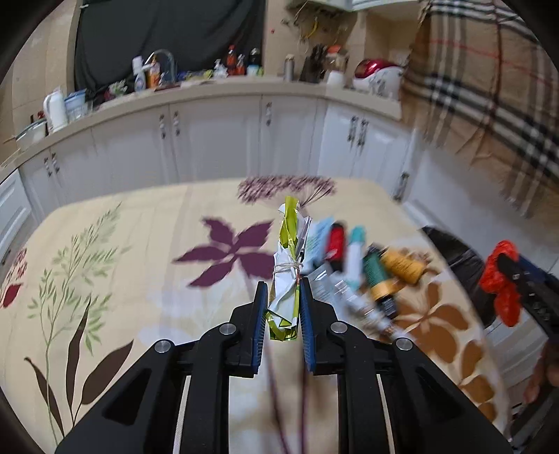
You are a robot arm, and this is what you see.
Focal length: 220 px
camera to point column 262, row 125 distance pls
96 cm
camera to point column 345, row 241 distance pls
24 cm
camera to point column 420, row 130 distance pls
47 cm
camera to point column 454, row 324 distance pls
16 cm
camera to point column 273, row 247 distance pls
25 cm
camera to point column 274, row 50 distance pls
109 cm
